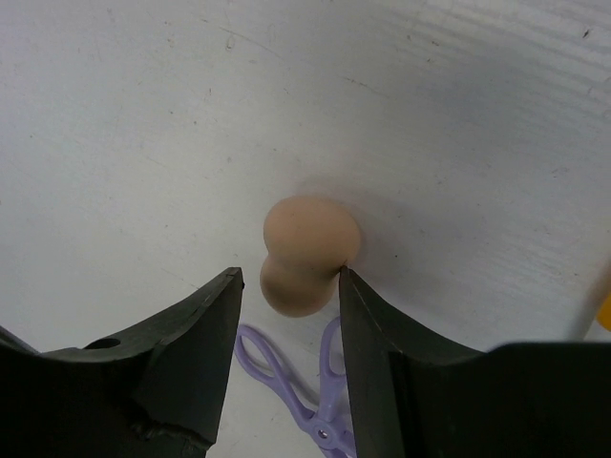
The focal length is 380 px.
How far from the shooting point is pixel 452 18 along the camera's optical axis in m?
0.12

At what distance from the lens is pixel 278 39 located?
0.15 m

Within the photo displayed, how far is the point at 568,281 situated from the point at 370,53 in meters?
0.11

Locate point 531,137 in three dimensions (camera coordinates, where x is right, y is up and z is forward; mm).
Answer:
(77, 33, 126)

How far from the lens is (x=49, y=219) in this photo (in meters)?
0.25

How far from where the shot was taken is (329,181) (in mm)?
160

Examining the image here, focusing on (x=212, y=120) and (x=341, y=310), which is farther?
(x=212, y=120)

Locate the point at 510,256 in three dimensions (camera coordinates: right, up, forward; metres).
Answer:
(0.078, -0.008, 0.142)

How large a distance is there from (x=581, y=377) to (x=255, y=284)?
0.17 metres

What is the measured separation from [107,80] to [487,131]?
17.8cm

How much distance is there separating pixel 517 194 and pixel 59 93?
230mm

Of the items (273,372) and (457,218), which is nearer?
(457,218)

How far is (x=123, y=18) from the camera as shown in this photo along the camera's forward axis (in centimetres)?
17.0

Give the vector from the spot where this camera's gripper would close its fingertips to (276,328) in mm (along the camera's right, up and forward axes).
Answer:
(-10, -34, 53)

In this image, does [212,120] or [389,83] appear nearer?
[389,83]

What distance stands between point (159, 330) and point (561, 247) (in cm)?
13.6

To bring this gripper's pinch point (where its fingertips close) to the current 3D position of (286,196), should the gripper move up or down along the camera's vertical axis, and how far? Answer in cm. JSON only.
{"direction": "up", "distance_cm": 3.4}

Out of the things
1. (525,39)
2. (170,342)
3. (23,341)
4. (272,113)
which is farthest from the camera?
(23,341)

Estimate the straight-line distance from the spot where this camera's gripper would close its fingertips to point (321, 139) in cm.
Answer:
5.7

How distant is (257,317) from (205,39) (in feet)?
0.45

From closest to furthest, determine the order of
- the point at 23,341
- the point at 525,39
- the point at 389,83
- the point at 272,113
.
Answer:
the point at 525,39 < the point at 389,83 < the point at 272,113 < the point at 23,341

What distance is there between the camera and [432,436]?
5.2 centimetres

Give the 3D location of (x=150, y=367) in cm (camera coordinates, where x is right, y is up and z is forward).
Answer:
(-2.6, -2.3, 6.3)

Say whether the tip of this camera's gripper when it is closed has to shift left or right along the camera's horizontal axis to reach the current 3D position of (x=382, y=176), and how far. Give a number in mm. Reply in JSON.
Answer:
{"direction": "right", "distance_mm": 37}

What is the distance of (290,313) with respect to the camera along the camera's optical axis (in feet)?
0.52

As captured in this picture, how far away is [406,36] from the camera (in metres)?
0.13

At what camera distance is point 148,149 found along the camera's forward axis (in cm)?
19.2
